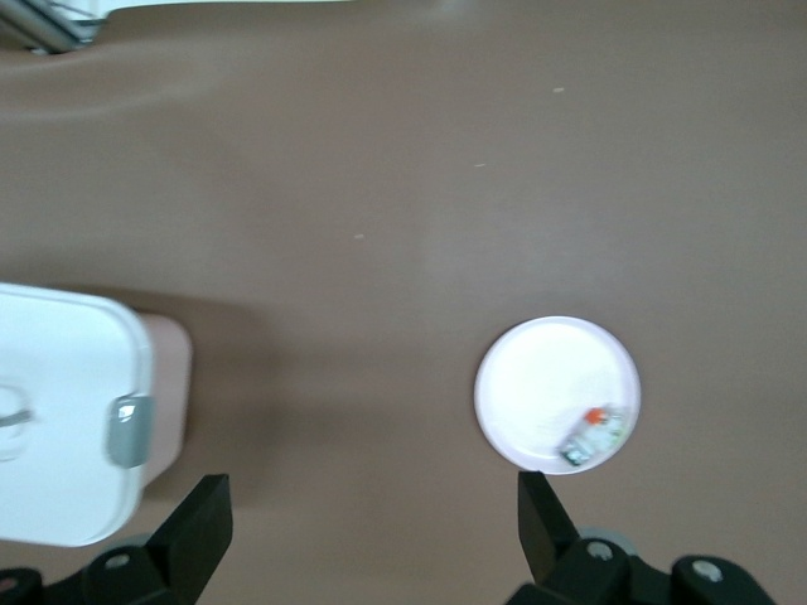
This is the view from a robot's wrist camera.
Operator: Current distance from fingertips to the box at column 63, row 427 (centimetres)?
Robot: 43.0 centimetres from the fingertips.
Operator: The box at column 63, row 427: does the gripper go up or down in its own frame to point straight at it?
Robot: You'd move down.
